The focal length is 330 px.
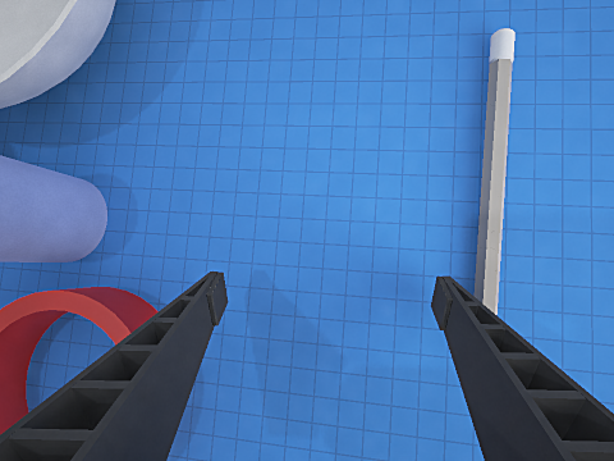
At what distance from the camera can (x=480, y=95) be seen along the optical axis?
0.471 ft

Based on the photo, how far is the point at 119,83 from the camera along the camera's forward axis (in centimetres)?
18.0

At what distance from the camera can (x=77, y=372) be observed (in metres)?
0.17

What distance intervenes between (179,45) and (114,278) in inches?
4.83

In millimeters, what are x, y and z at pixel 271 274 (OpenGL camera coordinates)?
(-16, -20, -154)

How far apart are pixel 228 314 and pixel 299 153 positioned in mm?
82

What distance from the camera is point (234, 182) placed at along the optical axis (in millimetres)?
162

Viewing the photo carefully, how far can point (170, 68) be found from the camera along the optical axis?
17.5cm

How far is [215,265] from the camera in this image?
160 millimetres

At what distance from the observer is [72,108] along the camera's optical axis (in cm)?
18.4

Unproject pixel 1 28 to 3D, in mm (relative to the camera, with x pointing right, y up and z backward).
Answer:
(-167, 111, -194)

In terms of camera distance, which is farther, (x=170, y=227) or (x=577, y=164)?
(x=170, y=227)

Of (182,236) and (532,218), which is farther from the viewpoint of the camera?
(182,236)

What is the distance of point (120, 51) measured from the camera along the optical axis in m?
0.18

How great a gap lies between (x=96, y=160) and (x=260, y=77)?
9.5 centimetres

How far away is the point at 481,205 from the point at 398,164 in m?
0.04

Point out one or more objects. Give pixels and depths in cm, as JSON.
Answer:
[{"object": "pencil", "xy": [494, 169], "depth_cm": 13.1}, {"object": "cylinder", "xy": [4, 210], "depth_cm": 12.8}]
